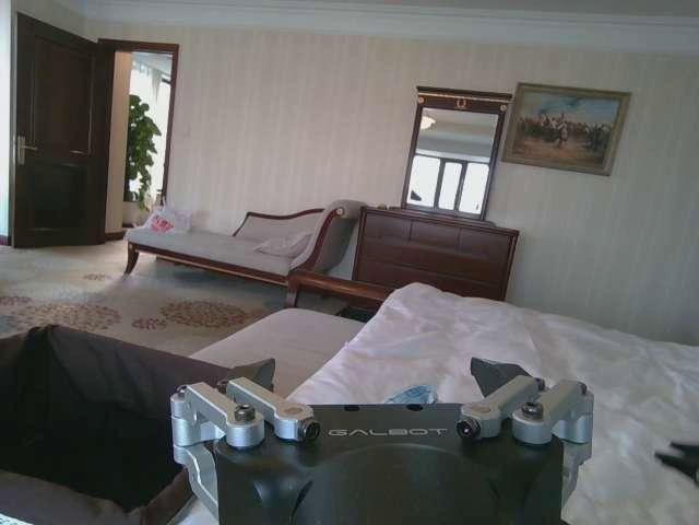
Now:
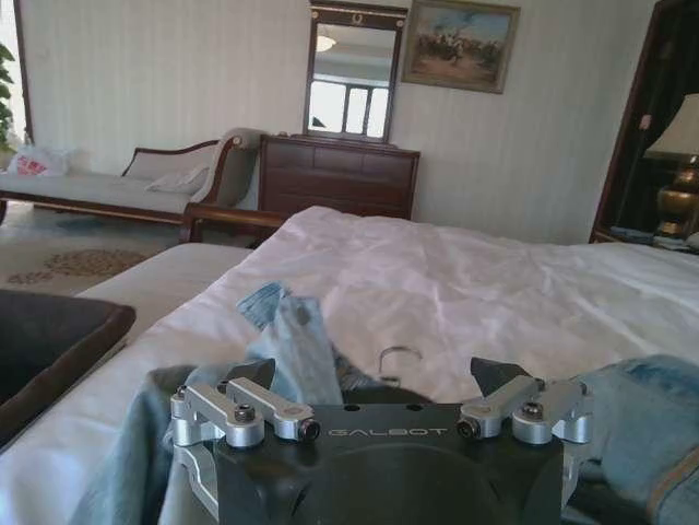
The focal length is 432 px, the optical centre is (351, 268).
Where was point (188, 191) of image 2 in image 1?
[290, 255]
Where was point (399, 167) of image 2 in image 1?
[496, 244]
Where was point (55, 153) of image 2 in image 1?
[181, 213]
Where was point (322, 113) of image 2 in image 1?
[420, 187]
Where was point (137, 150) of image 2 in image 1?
[248, 214]
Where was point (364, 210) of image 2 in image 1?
[461, 287]
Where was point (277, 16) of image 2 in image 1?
[386, 101]
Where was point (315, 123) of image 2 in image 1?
[413, 196]
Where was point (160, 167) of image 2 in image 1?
[266, 230]
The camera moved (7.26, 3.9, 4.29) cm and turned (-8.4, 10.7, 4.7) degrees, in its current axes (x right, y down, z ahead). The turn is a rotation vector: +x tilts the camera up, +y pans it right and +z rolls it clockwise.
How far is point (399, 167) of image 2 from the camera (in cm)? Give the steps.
In image 1: (496, 244)
Lens distortion: small
Without the rotation = (496, 244) rotated by (8.4, -10.7, -4.7) degrees = (408, 173)
Disparity in x = 408 - 399 = 9 px, too small to triangulate
Depth ≈ 303.7 cm
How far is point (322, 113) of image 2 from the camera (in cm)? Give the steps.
In image 1: (420, 187)
Lens distortion: small
Without the rotation = (420, 187) rotated by (8.4, -10.7, -4.7) degrees = (330, 118)
Disparity in x = 330 - 322 = 8 px, too small to triangulate
Depth ≈ 337.4 cm
